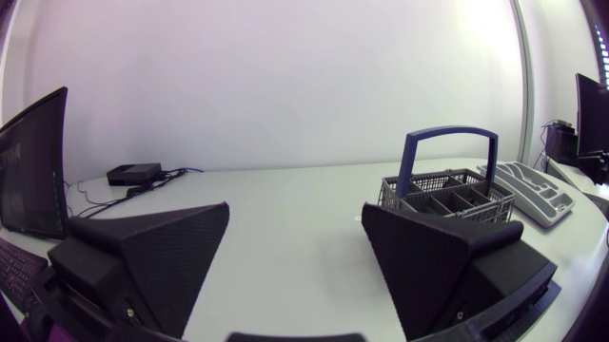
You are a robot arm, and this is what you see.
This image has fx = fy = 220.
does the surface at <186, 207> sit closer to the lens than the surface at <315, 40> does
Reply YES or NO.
YES
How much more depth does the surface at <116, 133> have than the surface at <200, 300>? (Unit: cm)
The gap is 50.7 centimetres.
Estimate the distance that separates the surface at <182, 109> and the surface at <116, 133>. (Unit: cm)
I'd say 39.6 centimetres.
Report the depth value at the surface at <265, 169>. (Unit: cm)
Roughly 81.2 centimetres.
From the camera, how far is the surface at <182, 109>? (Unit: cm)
Around 73.7 centimetres.
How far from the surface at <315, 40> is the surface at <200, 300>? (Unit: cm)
Looks like 79.8 centimetres.
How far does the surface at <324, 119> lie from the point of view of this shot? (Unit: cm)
77.2 centimetres, roughly.
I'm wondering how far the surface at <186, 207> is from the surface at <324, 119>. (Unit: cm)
Straight line: 54.5 centimetres.
